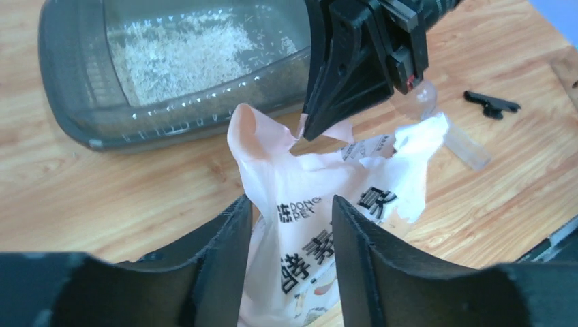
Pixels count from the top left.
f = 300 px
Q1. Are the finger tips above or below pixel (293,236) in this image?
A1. In the image, the finger tips are above pixel (293,236).

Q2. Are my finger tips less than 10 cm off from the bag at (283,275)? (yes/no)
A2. yes

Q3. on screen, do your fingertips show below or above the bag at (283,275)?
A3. The fingertips appear above the bag at (283,275) in the frame.

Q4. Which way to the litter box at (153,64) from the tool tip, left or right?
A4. Left, judging by the image.

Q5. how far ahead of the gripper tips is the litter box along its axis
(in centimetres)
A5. 30.3 cm more.

